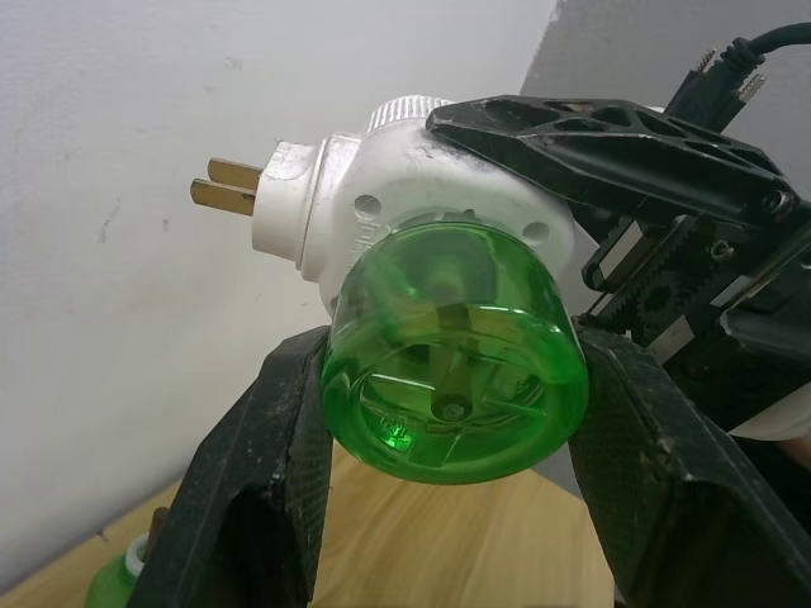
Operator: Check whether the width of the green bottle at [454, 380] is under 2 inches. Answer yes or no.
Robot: yes
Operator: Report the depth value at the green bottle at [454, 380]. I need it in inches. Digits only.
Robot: 3.0
